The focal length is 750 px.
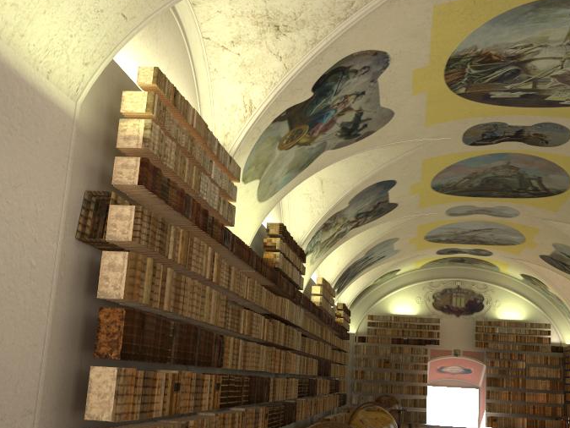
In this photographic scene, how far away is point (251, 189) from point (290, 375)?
8.78 m

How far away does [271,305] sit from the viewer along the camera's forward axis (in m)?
14.4

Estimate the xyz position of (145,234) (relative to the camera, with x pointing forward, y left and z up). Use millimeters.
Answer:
(7547, 1386, -207)

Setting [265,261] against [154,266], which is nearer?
[154,266]

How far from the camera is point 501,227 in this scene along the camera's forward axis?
87.7 feet

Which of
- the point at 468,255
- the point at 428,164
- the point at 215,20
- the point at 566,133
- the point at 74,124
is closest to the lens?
the point at 74,124

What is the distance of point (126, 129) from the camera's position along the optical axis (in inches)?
300

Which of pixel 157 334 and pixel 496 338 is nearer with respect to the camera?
pixel 157 334

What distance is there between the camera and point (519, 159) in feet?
61.6

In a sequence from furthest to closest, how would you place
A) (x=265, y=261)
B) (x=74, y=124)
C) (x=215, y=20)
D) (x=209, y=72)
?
(x=265, y=261), (x=209, y=72), (x=215, y=20), (x=74, y=124)

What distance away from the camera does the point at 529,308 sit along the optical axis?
34946 millimetres

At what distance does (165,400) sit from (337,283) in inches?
783

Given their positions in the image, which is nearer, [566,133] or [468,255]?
[566,133]

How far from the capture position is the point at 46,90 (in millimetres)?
6629

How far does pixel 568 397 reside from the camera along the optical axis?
3260cm

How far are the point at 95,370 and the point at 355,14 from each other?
20.0 feet

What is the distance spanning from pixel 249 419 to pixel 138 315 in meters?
6.05

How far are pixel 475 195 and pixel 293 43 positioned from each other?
43.4ft

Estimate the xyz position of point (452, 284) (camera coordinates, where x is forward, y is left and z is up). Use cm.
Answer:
(3576, -807, -340)

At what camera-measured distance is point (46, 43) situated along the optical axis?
648cm

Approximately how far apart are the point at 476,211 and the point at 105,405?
19.6 metres

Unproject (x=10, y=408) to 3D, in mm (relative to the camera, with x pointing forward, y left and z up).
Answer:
(6205, 2230, -1585)

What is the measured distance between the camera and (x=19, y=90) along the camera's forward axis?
620cm
